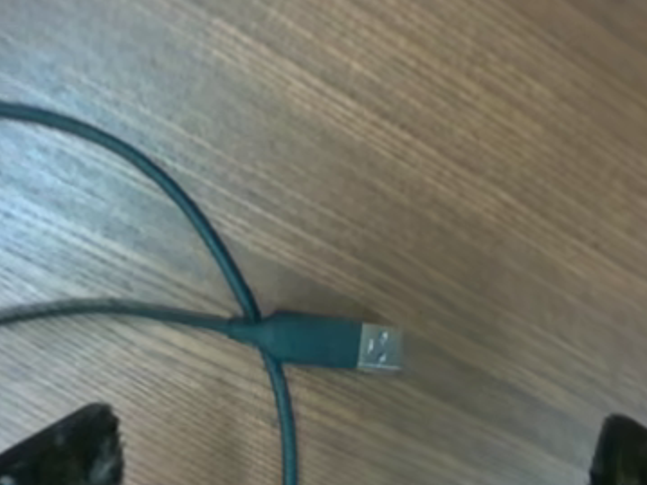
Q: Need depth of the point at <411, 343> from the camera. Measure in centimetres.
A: 18.3
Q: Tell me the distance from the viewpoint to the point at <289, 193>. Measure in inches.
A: 7.0
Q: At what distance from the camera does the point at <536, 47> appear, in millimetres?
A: 196
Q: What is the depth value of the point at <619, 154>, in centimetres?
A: 19.9
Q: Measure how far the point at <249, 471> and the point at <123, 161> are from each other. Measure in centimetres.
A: 9.7
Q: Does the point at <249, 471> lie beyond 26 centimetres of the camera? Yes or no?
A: No.
